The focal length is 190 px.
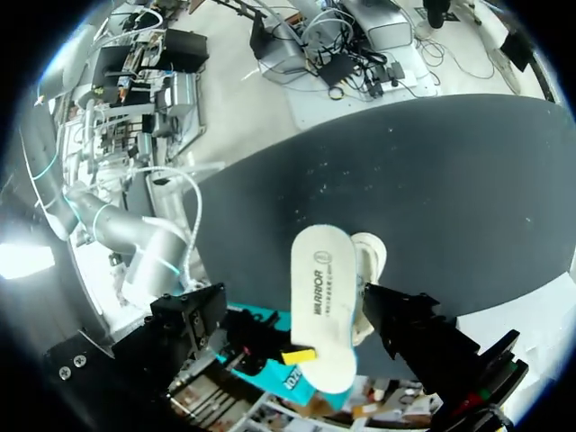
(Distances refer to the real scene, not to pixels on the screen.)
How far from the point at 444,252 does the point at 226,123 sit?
5.289 feet

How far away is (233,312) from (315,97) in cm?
103.1

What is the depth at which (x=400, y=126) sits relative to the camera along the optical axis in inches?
8.79

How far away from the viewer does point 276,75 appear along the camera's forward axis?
2.545 ft

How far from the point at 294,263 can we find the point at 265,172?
24.7cm

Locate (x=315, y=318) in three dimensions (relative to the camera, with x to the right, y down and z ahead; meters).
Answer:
(0.023, 0.100, 0.179)

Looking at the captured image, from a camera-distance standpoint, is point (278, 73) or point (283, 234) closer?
point (283, 234)

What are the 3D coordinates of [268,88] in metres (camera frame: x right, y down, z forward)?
(-0.167, -0.898, 1.053)

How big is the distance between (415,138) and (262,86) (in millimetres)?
1248

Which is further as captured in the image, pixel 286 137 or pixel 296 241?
pixel 286 137

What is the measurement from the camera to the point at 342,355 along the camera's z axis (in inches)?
6.69

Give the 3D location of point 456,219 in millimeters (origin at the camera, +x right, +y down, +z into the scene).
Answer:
(252, -4, 214)

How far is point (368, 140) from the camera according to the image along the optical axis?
0.845 ft

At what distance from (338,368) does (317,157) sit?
12.48 inches

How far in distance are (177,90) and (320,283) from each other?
2.005 m

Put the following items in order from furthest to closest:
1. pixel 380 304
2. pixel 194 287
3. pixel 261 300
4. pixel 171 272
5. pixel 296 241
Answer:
pixel 261 300 → pixel 194 287 → pixel 171 272 → pixel 296 241 → pixel 380 304

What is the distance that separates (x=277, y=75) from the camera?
0.777 meters

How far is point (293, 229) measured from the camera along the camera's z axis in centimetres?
38.2

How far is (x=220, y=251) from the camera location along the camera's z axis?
0.557m

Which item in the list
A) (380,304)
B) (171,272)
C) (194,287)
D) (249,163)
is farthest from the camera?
(249,163)

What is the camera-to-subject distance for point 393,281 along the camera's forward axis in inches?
11.84

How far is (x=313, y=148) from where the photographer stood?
30.9 cm

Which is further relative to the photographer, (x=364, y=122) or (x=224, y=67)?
(x=224, y=67)
